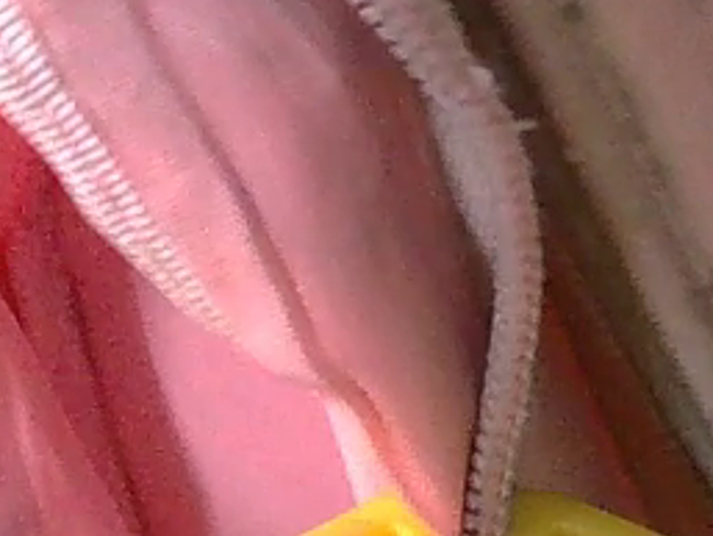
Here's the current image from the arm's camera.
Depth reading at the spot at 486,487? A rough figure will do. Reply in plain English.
Its depth is about 8 cm.
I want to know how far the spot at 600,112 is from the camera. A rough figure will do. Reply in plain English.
I'd say 10 cm.
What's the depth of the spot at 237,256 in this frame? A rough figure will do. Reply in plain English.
Estimated at 7 cm.
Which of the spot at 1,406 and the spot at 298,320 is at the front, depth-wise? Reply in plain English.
The spot at 298,320 is closest.
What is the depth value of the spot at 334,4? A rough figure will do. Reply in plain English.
Looks like 7 cm.
